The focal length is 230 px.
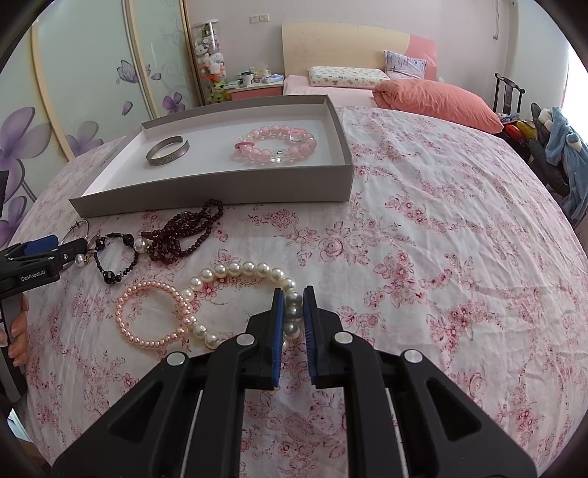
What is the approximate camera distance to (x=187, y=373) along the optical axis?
0.060 metres

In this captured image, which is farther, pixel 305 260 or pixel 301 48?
pixel 301 48

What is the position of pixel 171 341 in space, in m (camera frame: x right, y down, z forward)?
(-0.072, 0.061, 0.110)

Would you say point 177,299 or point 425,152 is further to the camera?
point 425,152

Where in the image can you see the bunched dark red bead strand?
[187,232]

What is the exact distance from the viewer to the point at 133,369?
98 mm

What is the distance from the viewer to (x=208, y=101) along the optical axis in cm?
177.6

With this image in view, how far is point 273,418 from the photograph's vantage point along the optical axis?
8.5cm

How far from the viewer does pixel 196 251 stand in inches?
6.10

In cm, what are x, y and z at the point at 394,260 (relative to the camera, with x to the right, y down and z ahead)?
(6.7, 1.4, 14.0)

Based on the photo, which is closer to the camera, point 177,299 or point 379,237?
point 177,299

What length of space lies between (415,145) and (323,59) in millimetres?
1976

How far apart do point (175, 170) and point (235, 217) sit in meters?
0.126

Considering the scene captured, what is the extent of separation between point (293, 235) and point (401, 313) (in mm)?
89

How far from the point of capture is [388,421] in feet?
0.129

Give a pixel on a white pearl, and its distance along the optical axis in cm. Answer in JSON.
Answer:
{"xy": [141, 245], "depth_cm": 15.1}

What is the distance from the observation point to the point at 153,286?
0.134m

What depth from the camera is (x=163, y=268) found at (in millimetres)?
147

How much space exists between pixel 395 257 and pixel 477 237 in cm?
8.9
